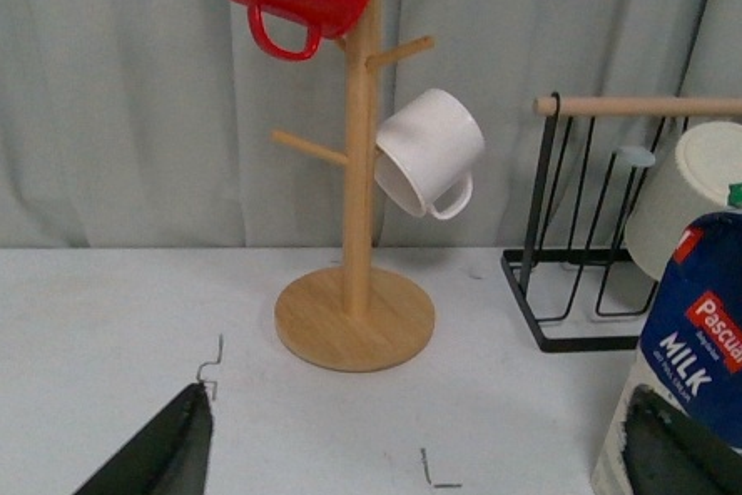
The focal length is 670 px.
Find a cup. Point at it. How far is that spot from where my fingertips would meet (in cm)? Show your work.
Where the fingertips would meet: at (403, 390), depth ~ 10.2 cm
Cup: at (431, 142), depth ~ 46.4 cm
Ahead = object depth - fingertip depth = 46.4 - 10.2 = 36.2 cm
Right of the fingertips ~ 5.2 cm
Down from the fingertips ~ -9.6 cm
Distance = sqrt(ahead**2 + right**2 + down**2) = sqrt(36.2**2 + 5.2**2 + (-9.6)**2) = 37.8 cm
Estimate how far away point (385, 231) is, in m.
0.625
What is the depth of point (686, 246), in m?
0.324
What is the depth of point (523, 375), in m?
0.490
